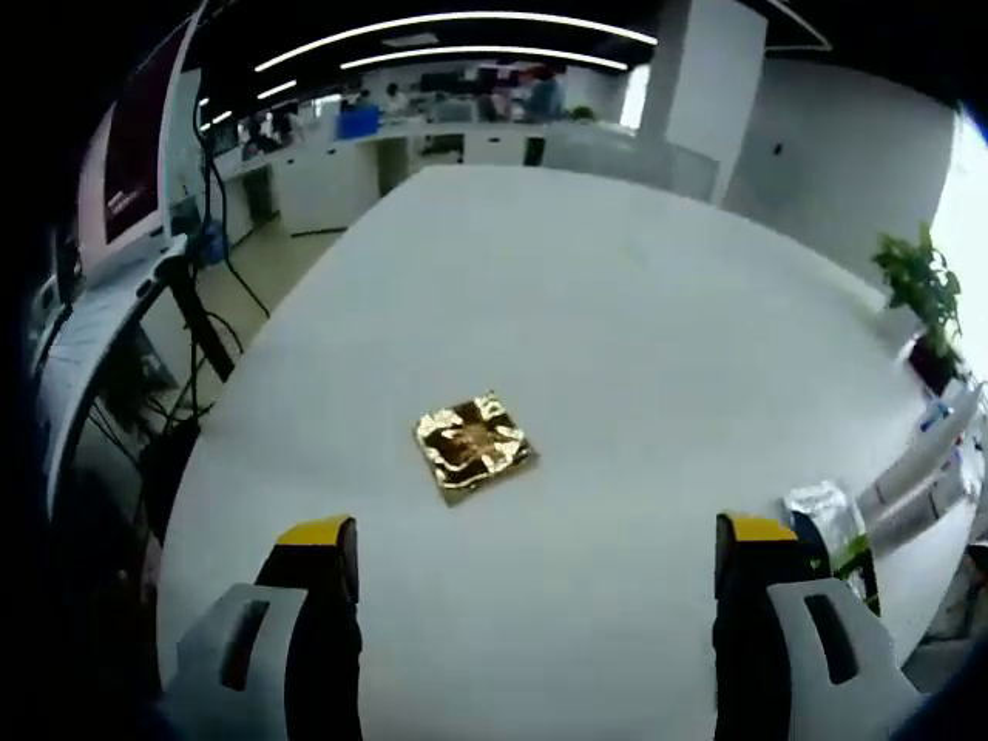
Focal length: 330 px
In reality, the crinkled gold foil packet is six centimetres wide.
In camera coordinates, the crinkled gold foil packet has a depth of twenty centimetres.
